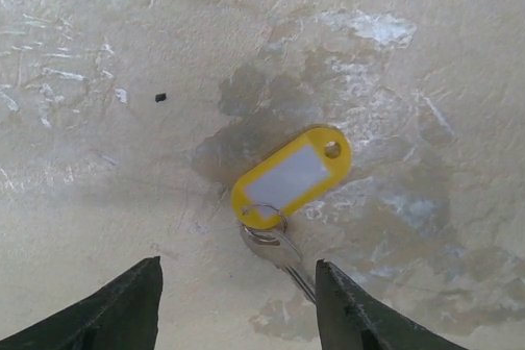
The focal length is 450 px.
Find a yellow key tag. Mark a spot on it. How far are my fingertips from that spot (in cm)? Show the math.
Where the fingertips would meet: pixel (238, 269), depth ≈ 14.8 cm
Yellow key tag: pixel (296, 175), depth ≈ 16.7 cm
Ahead = object depth − fingertip depth = 16.7 − 14.8 = 1.9 cm
Right of the fingertips ≈ 2.1 cm
Down from the fingertips ≈ -3.2 cm
Straight-line distance = √(ahead² + right² + down²) = √(1.9² + 2.1² + (-3.2)²) = 4.3 cm
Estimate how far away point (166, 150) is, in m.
0.167
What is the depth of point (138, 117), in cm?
16.1
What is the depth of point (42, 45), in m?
0.149
